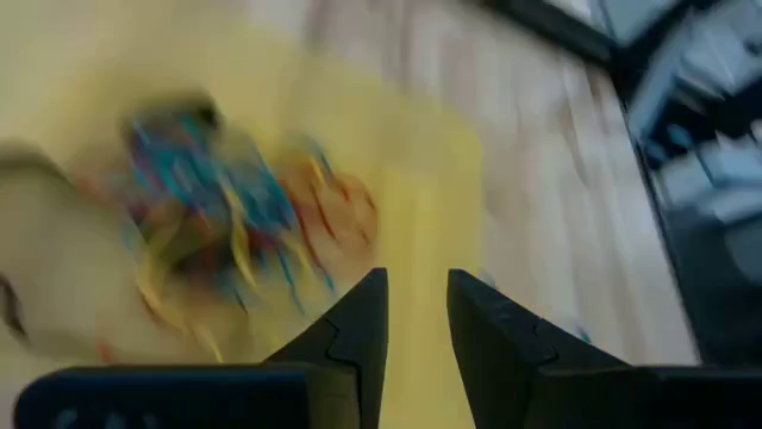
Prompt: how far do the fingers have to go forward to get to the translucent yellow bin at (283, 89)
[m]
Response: 0.202

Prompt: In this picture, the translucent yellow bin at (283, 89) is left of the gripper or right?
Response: left

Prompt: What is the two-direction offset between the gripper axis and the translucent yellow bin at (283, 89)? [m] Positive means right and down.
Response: -0.085, -0.047

